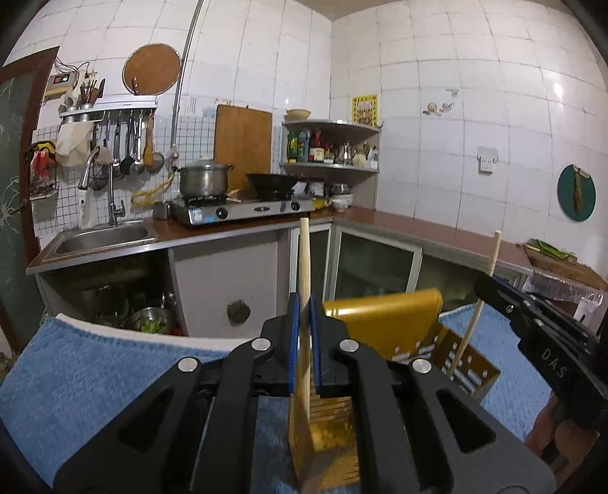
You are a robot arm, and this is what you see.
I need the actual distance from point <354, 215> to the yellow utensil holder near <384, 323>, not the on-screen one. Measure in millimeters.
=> 1348
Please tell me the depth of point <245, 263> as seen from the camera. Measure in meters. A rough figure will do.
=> 1.09
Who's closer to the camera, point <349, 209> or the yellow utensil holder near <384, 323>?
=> yellow utensil holder near <384, 323>
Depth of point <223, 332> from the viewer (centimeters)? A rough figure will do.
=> 108
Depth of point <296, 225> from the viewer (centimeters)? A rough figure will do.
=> 117
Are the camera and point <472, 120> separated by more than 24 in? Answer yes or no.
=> yes
